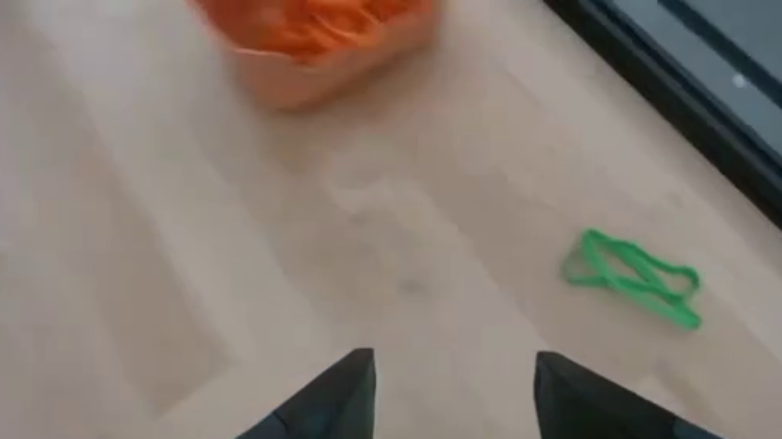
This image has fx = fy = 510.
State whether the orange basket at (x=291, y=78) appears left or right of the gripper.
left
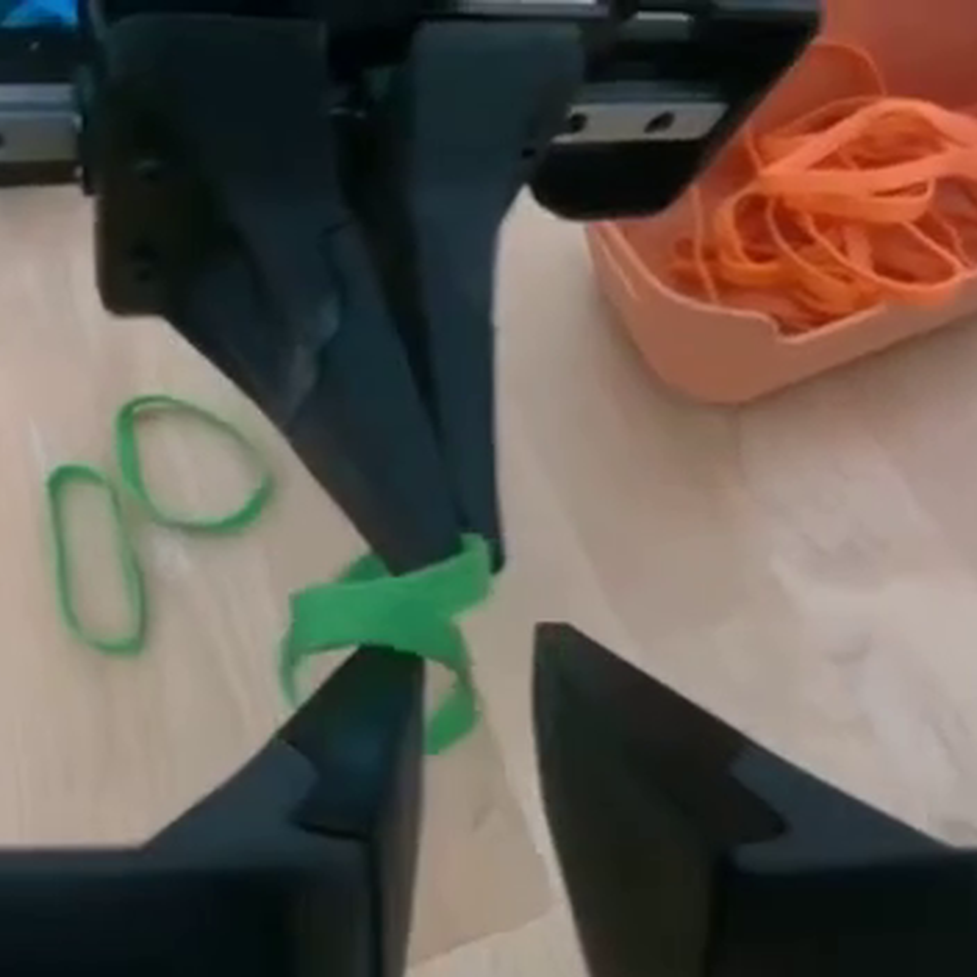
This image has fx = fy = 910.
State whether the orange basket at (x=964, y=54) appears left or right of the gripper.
right
